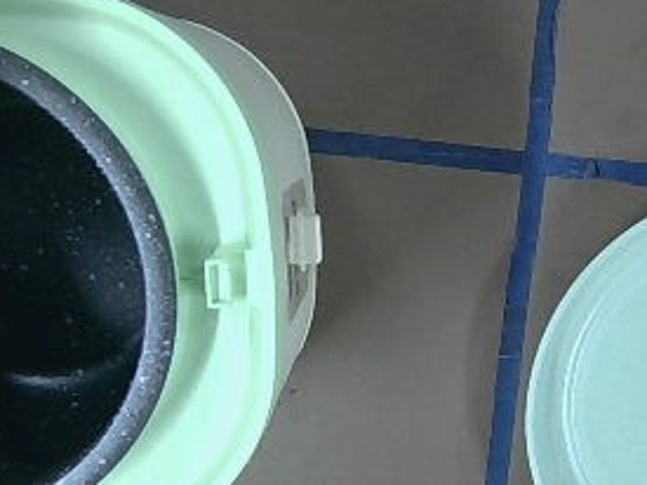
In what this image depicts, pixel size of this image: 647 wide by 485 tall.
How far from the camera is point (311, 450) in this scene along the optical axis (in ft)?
1.597

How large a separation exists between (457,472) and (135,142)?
9.99 inches

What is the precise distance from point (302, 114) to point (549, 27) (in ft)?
0.358

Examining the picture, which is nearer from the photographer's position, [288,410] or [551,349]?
[551,349]

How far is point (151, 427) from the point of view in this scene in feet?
0.997

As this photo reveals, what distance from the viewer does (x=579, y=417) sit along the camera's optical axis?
456 mm

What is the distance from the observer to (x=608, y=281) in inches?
17.41

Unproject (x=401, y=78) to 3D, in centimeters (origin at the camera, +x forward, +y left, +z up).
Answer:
(45.7, -3.2, 6.8)

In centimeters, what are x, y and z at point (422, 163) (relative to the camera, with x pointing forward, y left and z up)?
(46.1, -4.2, 3.3)

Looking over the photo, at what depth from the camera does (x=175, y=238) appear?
0.295 m

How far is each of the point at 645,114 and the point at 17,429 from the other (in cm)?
27.1

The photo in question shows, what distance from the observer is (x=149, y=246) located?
29.2cm

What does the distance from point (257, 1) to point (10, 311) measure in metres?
0.157

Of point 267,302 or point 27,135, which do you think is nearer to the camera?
point 267,302

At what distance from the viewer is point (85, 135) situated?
28.9 cm

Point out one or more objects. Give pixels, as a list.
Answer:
- small beige latch button (302, 234)

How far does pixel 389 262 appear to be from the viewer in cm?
46.9

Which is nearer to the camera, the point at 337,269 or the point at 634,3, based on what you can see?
the point at 634,3
